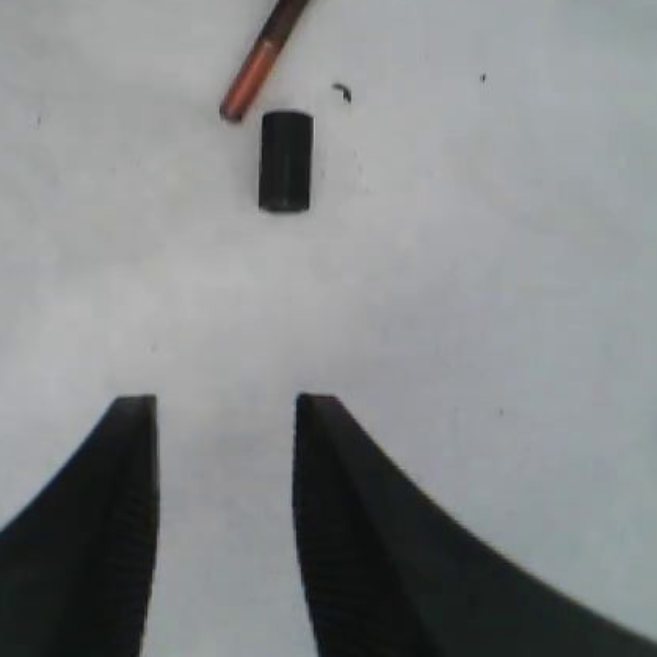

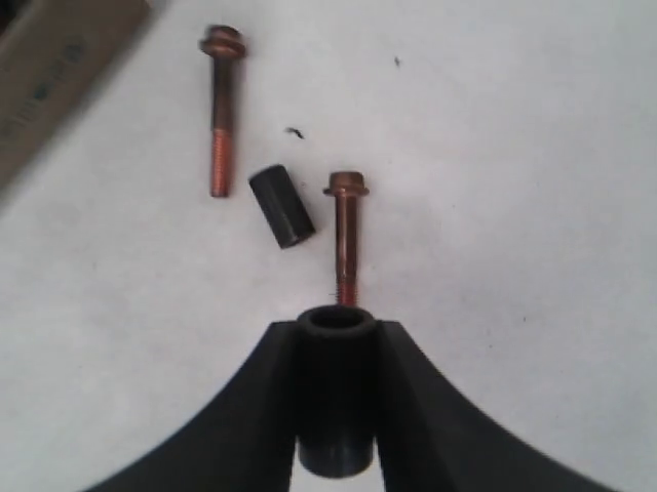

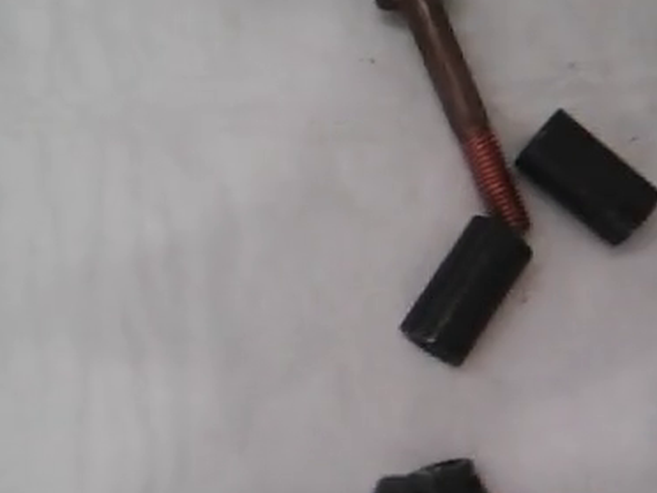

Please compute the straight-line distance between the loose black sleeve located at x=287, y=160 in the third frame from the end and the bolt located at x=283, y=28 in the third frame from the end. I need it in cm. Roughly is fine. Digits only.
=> 5
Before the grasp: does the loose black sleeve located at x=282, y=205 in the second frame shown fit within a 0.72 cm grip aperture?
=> no
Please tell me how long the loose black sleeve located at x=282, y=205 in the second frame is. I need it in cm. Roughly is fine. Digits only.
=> 3
